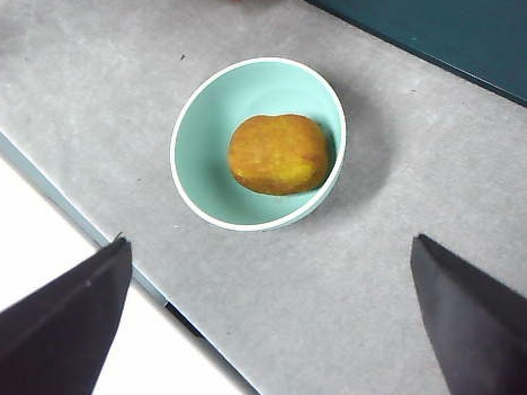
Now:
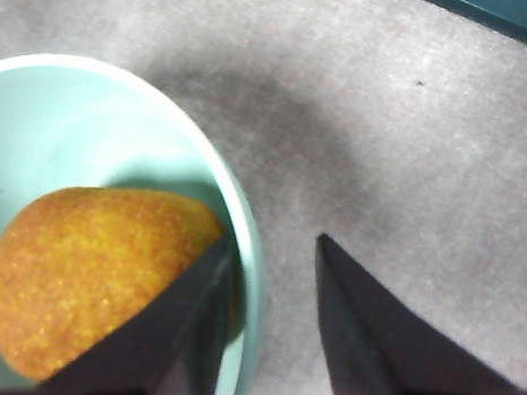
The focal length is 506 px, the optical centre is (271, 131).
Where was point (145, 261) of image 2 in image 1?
[301, 133]
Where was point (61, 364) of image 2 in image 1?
[264, 169]
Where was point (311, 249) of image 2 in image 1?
[360, 156]
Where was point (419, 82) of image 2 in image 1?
[413, 90]
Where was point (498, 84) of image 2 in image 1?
[446, 92]
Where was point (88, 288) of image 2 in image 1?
[278, 140]
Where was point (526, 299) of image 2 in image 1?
[451, 176]
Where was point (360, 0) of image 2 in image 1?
[390, 55]
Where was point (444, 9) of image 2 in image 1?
[426, 61]
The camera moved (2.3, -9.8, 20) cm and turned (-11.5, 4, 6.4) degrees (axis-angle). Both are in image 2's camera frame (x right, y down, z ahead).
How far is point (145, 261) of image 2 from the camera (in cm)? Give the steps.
Same point in image 1: (301, 133)
Lens distortion: small
Corrected for the turn = (301, 133) rotated by (11.5, -4, -6.4) degrees = (260, 29)
Parallax in y = 29 − 261 = -232 px
Pixels from centre = 29 − 131 = -102 px
Depth = (focal length × move down − pixels from centre × move ahead) ÷ parallax = (506 × (-9.8) − (-102) × 20) ÷ (-232) = (-4958.8 − (-2040)) ÷ (-232) = -2918.8 ÷ (-232) = 12.6 cm
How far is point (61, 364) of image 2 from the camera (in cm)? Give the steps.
Same point in image 1: (264, 169)
Lens distortion: small
Corrected for the turn = (264, 169) rotated by (11.5, -4, -6.4) degrees = (227, 70)
Parallax in y = 70 − 364 = -294 px
Pixels from centre = 70 − 131 = -61 px
Depth = (focal length × move down − pixels from centre × move ahead) ÷ parallax = (506 × (-9.8) − (-61) × 20) ÷ (-294) = (-4958.8 − (-1220)) ÷ (-294) = -3738.8 ÷ (-294) = 12.7 cm
